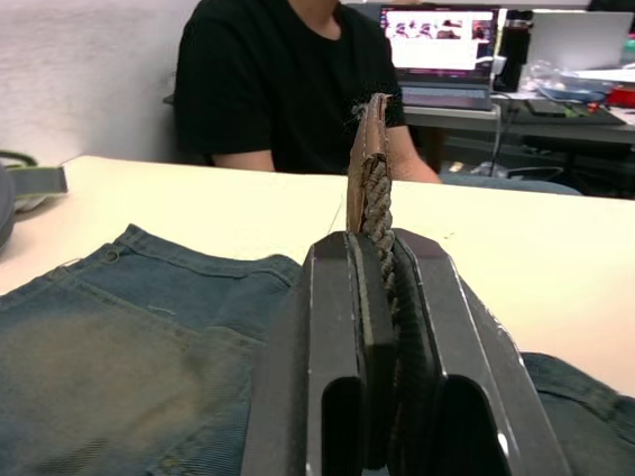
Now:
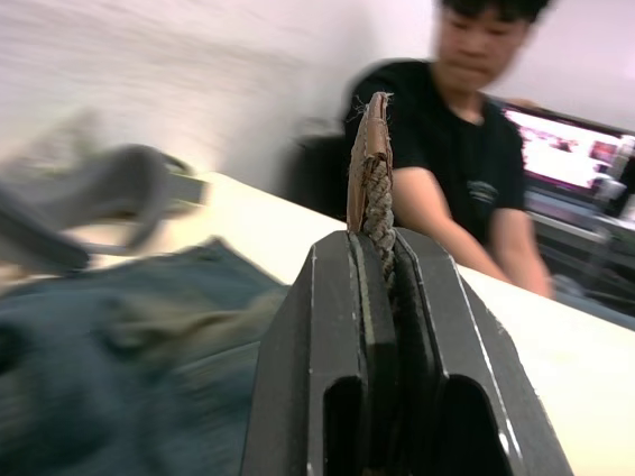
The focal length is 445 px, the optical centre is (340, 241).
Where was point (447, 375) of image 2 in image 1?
on the gripper
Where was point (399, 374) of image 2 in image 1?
on the gripper
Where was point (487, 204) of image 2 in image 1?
hidden
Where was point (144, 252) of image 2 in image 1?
[8, 261]
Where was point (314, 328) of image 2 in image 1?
on the gripper
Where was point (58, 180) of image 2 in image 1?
out of view
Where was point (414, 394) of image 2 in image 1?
on the gripper
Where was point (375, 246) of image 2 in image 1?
on the gripper
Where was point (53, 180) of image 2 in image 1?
out of view
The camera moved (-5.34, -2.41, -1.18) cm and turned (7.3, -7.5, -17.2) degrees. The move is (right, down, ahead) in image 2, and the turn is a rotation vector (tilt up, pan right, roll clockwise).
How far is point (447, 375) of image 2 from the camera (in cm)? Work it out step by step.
In image 1: it moves with the camera, so can't triangulate
Depth ~ 5.7 cm
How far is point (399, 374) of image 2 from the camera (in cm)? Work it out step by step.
In image 1: it moves with the camera, so can't triangulate
Depth ~ 6.3 cm
